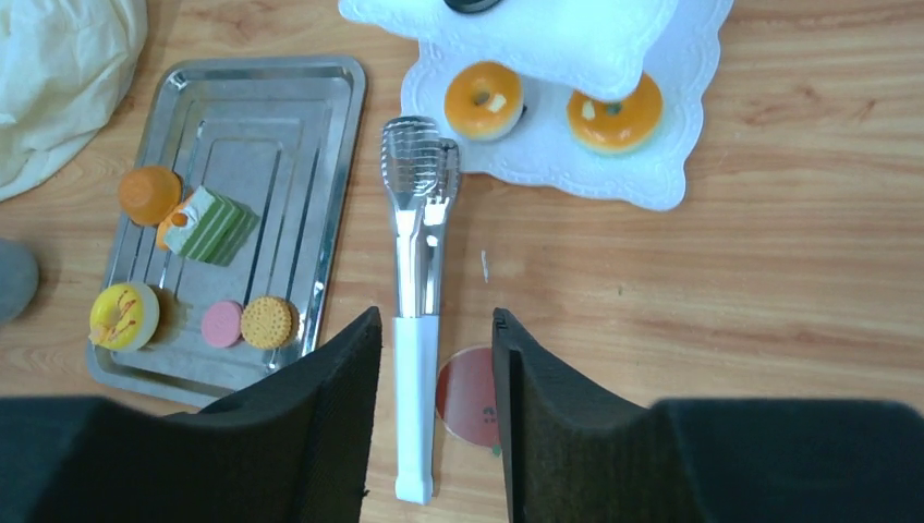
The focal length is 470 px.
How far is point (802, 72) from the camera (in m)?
0.352
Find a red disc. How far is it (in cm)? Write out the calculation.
Position in the image: (466, 403)
Endpoints: (461, 351), (469, 441)
Apparent size = √((469 − 461)² + (441 − 351)²) = 90 px
Actual size ≈ 7.0 cm
Distance from the camera = focal length × actual size / apparent size = 470 × 7.0 / 90 = 36.6 cm
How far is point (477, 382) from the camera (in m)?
0.372
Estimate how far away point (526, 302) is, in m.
0.374
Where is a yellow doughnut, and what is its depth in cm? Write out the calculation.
Position in the image: (483, 104)
Endpoints: (445, 101), (523, 101)
Apparent size = 523 − 445 = 78 px
Actual size ≈ 6.6 cm
Distance from the camera = focal length × actual size / apparent size = 470 × 6.6 / 78 = 39.8 cm
